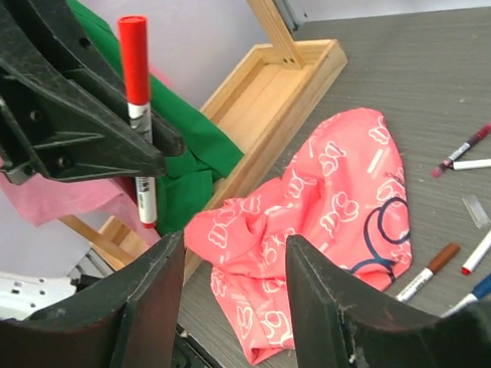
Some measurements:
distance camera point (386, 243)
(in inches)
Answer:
18.1 inches.
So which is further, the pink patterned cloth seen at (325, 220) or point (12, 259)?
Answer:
Point (12, 259).
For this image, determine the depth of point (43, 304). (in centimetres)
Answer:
46.2 centimetres.
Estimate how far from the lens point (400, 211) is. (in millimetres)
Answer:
486 millimetres.
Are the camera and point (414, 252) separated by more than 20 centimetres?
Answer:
Yes.
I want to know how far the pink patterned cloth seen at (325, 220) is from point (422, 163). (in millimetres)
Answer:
164 millimetres.
